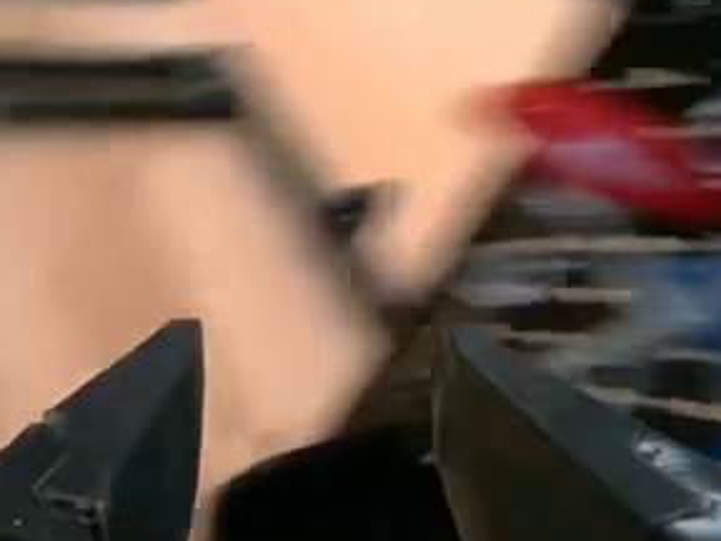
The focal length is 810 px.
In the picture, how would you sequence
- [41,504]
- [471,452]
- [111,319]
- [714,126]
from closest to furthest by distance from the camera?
[41,504] < [471,452] < [714,126] < [111,319]

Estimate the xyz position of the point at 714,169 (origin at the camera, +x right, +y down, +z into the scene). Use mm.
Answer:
(104, -31, 256)

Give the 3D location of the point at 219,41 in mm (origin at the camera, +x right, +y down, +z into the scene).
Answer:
(-137, -223, 764)

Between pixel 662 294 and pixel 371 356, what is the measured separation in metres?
0.296

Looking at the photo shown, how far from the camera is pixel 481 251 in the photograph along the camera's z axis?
31.6 centimetres

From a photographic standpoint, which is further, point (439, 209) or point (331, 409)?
point (439, 209)

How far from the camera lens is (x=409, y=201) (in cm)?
69.1

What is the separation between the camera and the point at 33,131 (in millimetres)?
556

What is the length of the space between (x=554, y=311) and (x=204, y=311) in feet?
0.886

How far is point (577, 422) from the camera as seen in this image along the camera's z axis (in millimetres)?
79

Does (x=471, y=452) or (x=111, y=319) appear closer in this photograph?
(x=471, y=452)

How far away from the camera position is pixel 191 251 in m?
0.540

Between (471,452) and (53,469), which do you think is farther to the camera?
(471,452)

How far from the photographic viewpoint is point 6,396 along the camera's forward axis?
0.408m

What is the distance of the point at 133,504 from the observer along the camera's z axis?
0.241ft

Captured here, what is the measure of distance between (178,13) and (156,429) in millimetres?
738

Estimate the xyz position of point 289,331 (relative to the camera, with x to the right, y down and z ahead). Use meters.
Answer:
(-0.047, 0.039, 0.526)

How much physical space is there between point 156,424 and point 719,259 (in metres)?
0.213

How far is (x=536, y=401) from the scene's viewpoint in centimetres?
8.3

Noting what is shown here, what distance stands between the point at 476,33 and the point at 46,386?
761 mm

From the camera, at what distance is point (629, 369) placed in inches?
10.72

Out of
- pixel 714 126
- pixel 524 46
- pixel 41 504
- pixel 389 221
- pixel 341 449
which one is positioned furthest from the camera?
pixel 524 46

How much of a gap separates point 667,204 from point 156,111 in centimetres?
45.3
